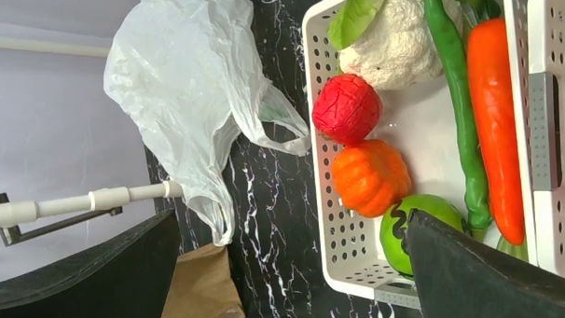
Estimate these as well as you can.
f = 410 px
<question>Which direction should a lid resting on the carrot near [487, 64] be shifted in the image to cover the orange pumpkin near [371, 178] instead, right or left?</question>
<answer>Left.</answer>
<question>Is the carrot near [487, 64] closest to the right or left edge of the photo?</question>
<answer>Right.</answer>
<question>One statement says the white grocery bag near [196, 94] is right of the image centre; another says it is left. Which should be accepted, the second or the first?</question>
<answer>The second.</answer>
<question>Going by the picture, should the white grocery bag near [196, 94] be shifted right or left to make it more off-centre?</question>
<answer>Left.</answer>
